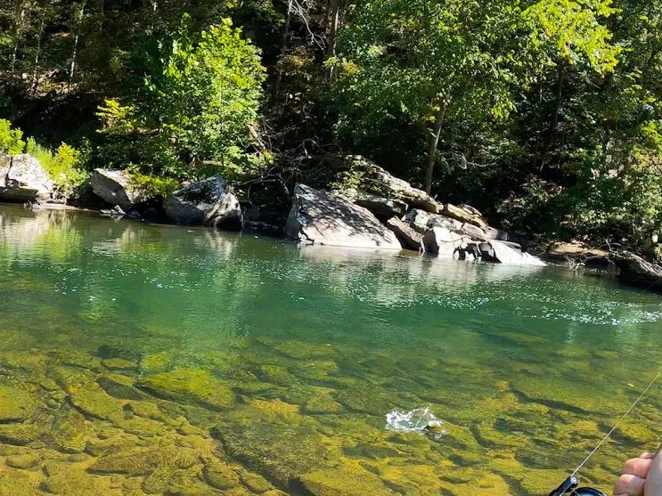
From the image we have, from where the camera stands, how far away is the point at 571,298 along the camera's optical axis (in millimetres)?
13888

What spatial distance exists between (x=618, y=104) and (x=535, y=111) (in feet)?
14.2

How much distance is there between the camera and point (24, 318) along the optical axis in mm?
7866

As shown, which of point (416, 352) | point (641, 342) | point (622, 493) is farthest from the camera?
point (641, 342)

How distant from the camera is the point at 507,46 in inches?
870

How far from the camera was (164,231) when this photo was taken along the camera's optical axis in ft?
63.0

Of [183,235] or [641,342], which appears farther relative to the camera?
[183,235]

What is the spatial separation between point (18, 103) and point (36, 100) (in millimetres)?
801

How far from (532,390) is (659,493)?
603cm

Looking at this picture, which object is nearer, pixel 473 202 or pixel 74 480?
pixel 74 480

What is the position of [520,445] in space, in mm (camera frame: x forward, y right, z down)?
(5467, 1499, 1560)

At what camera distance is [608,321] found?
11.5m

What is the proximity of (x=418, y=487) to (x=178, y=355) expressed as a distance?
3.29 meters

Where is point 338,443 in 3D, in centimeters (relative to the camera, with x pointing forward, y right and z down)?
(518, 6, 145)

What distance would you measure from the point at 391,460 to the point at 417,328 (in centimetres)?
462

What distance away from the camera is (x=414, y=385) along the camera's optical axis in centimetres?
684

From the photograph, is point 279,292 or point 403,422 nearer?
point 403,422

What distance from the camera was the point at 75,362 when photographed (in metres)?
6.47

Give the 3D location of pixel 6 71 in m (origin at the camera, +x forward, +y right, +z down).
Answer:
(32.07, -14.36, -7.83)

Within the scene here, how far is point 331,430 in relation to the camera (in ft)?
17.8

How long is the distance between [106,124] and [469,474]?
2655 centimetres

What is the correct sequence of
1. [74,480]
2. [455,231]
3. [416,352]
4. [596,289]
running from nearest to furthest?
[74,480] → [416,352] → [596,289] → [455,231]

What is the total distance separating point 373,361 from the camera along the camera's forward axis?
24.7ft
